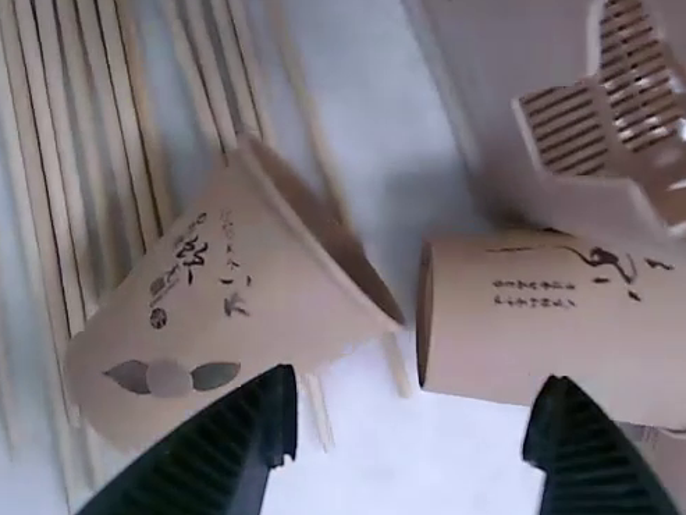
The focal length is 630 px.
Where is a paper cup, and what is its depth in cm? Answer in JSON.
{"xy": [256, 281], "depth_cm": 17.0}
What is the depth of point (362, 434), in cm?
25.0
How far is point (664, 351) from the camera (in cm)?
18.1
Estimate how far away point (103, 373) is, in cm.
19.7
